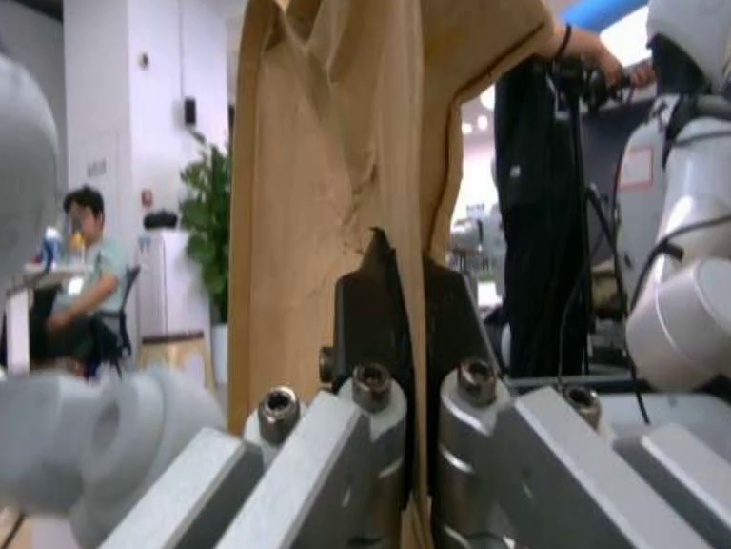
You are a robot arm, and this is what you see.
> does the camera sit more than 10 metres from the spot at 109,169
no
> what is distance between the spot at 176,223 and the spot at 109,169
About 0.82 metres.
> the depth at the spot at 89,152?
4.05 metres from the camera.
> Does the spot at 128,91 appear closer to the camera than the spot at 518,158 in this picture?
no
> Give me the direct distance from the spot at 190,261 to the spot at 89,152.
approx 1.31 metres
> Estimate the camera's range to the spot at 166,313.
Its depth is about 3.52 metres.
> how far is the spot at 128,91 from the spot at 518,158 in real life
I get 3.45 metres.
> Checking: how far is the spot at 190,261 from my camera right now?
Depth: 3.75 metres.
